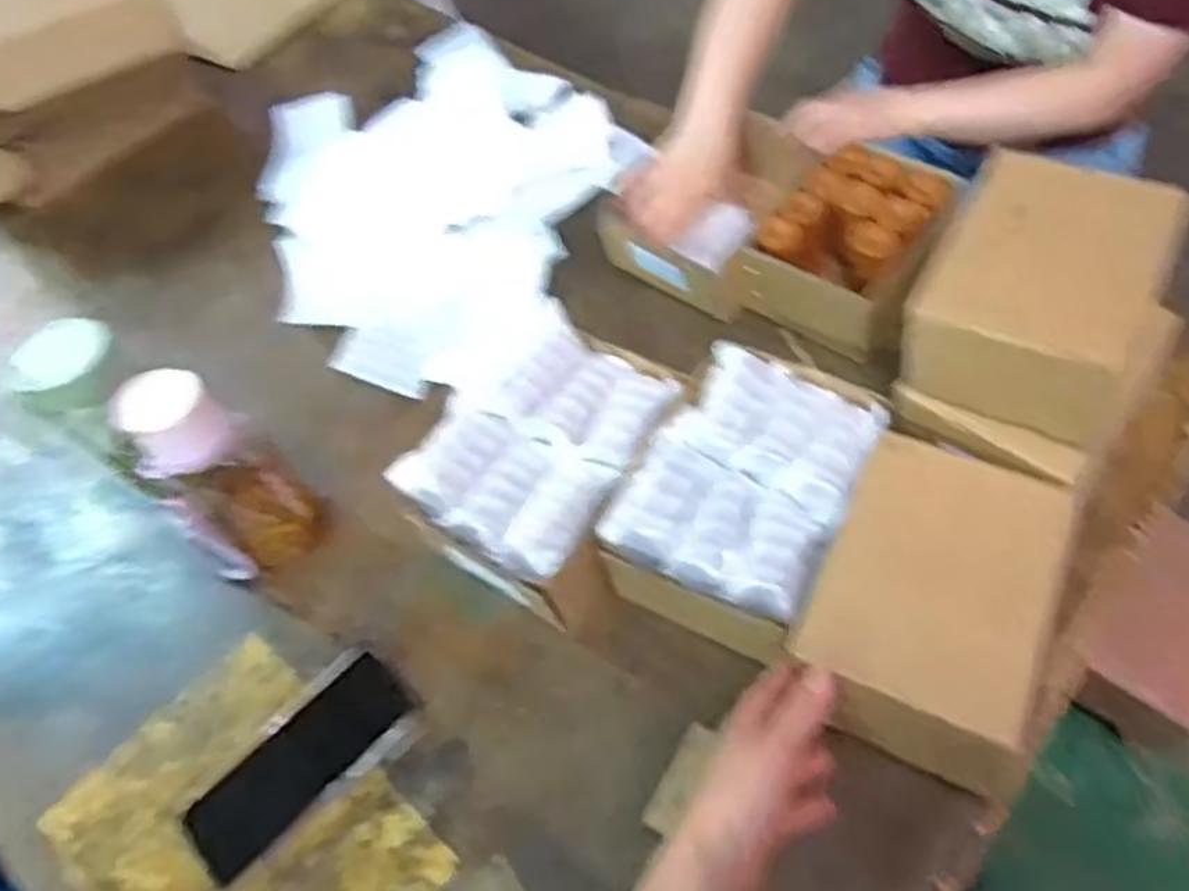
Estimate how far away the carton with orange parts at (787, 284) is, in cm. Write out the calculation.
Endpoints: (599, 206), (902, 305)
True size ≈ 31.4 cm
Size in pixels = √((902 − 599)² + (305 − 206)²) = 319 px
Focal length ≈ 900 px
Depth = focal length × true size ÷ size in pixels = 900 × 31.4 ÷ 319 = 88.6 cm
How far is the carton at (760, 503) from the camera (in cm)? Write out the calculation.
Endpoints: (812, 369), (689, 632)
True size ≈ 22.8 cm
Size in pixels = √((812 − 689)² + (632 − 369)²) = 290 px
Depth = focal length × true size ÷ size in pixels = 900 × 22.8 ÷ 290 = 70.8 cm
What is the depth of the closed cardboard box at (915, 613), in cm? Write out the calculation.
Endpoints: (991, 463), (887, 752)
True size ≈ 21.2 cm
Size in pixels = √((991 − 887)² + (752 − 463)²) = 307 px
Depth = focal length × true size ÷ size in pixels = 900 × 21.2 ÷ 307 = 62.1 cm
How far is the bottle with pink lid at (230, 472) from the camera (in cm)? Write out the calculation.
Endpoints: (124, 381), (301, 558)
True size ≈ 19.5 cm
Size in pixels = √((301 − 124)² + (558 − 381)²) = 250 px
Depth = focal length × true size ÷ size in pixels = 900 × 19.5 ÷ 250 = 70.2 cm
